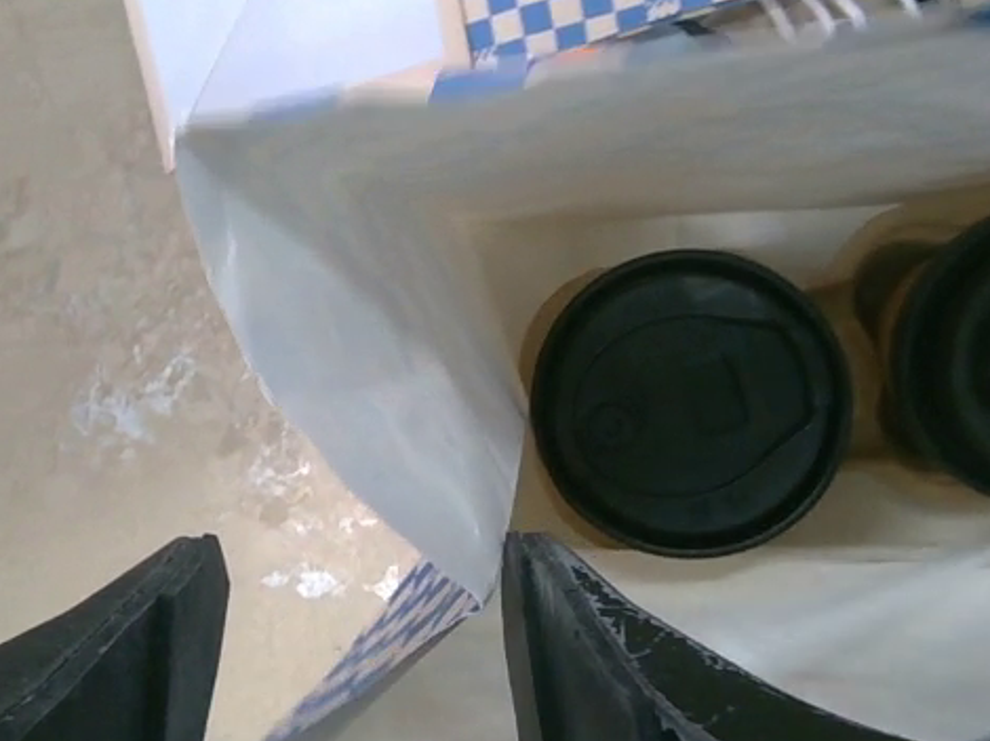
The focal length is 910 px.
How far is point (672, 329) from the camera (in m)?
0.249
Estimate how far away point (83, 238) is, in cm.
42.3
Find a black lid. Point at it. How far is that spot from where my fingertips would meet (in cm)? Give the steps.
Where the fingertips would meet: pixel (366, 551), depth ~ 14.8 cm
Black lid: pixel (687, 384), depth ~ 24.8 cm
Ahead = object depth - fingertip depth = 24.8 - 14.8 = 10.0 cm
Right of the fingertips ~ 8.3 cm
Down from the fingertips ~ -2.9 cm
Total distance = sqrt(ahead**2 + right**2 + down**2) = sqrt(10.0**2 + 8.3**2 + (-2.9)**2) = 13.3 cm
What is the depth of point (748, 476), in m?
0.243
